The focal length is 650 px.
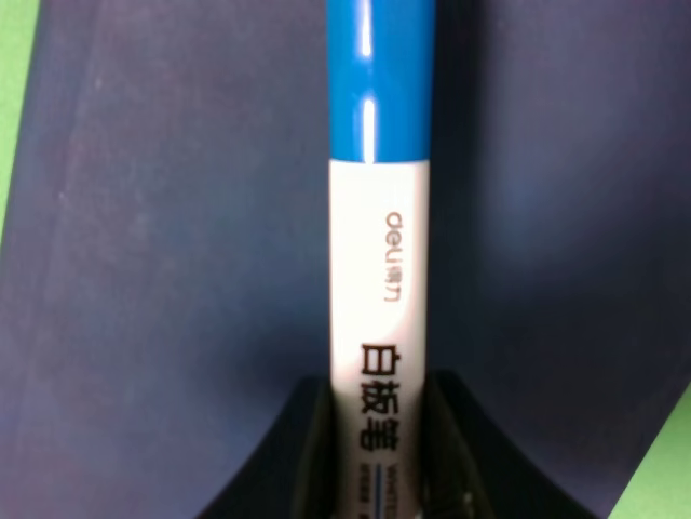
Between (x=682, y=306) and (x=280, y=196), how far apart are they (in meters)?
0.10

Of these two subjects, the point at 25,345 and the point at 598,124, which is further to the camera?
the point at 25,345

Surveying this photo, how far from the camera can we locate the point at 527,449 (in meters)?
0.16

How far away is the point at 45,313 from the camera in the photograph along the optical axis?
160 mm

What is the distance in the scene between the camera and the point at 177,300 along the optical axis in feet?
0.51

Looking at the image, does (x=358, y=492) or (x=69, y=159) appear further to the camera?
(x=69, y=159)

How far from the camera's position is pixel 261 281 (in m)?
0.15

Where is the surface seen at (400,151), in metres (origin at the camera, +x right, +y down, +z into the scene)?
(0.008, -0.015, 0.094)

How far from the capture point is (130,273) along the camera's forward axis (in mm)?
155

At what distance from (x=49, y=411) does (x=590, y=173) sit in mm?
142

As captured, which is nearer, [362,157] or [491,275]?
[362,157]

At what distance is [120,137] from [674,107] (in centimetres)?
11.8

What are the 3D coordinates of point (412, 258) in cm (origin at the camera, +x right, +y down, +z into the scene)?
(1.0, 0.0, 9.8)

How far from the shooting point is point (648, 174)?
14.2 cm

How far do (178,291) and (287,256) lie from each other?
0.091ft

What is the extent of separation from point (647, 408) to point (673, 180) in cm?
5.6

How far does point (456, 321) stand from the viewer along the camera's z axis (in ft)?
0.51

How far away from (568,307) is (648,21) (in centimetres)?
6.3

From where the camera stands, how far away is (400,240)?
9.7cm

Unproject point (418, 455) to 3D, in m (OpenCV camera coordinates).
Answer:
(0.012, 0.032, 0.107)

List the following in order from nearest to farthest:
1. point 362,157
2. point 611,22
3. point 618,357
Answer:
point 362,157
point 611,22
point 618,357

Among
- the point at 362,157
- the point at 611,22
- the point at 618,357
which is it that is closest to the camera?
the point at 362,157

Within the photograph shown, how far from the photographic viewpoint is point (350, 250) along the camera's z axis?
9.8 centimetres
